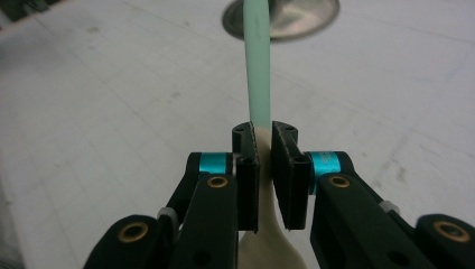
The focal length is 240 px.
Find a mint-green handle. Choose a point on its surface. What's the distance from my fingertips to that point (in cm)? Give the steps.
Where the fingertips would meet: at (256, 148), depth ~ 11.2 cm
Mint-green handle: at (254, 79), depth ~ 10.8 cm
Forward = object depth - fingertip depth = 10.8 - 11.2 = -0.4 cm
Right of the fingertips ~ -0.1 cm
Down from the fingertips ~ -3.1 cm
Total distance = sqrt(forward**2 + right**2 + down**2) = sqrt((-0.4)**2 + (-0.1)**2 + (-3.1)**2) = 3.1 cm
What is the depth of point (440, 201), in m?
0.15
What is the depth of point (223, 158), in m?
0.09
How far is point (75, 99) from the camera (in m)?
0.28
